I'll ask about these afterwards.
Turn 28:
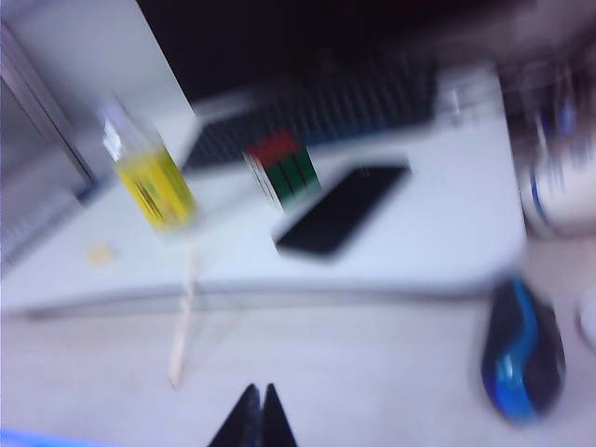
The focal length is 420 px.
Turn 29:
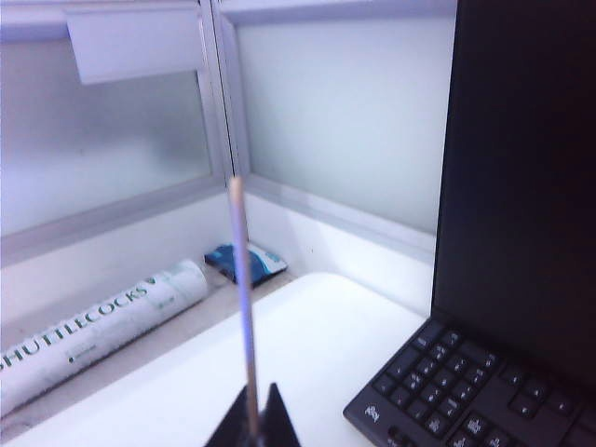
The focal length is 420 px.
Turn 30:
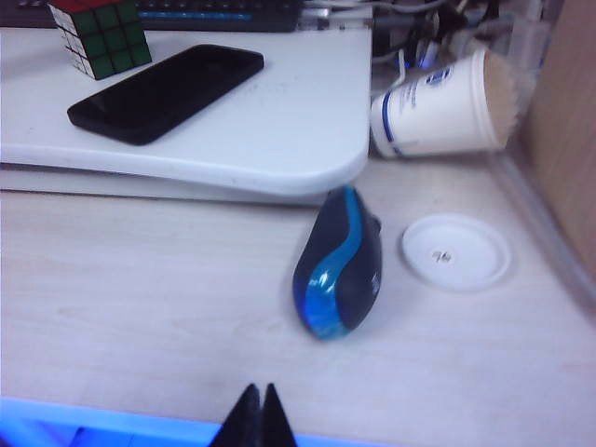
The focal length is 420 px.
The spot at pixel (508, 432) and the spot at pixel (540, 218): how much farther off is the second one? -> 3.2 inches behind.
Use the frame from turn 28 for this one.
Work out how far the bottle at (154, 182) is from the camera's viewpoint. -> About 19.3 inches from the camera.
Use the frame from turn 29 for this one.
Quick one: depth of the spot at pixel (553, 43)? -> Around 9.8 inches.
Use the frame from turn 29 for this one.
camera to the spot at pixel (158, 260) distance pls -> I'd say 27.4 inches.
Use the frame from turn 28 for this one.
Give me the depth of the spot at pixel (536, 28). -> 22.7 inches.
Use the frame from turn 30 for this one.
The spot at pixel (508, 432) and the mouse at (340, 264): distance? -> Best guess: 4.3 inches.
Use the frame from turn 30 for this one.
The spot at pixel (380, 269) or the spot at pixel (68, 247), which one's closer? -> It's the spot at pixel (380, 269).
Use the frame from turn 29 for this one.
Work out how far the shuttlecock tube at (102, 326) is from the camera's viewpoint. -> The shuttlecock tube at (102, 326) sits about 21.3 inches away.
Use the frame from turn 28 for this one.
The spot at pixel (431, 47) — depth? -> Roughly 24.9 inches.
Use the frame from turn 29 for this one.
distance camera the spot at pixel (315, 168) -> It's 24.0 inches away.
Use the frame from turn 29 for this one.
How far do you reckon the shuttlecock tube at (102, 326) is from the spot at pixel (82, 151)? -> The distance is about 9.8 inches.
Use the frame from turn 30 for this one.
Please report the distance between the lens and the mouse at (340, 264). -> It's about 8.2 inches away.
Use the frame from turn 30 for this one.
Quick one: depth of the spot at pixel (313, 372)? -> It's 8.9 inches away.
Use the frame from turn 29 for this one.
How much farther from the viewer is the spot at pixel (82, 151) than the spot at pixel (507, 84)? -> by 12.8 inches
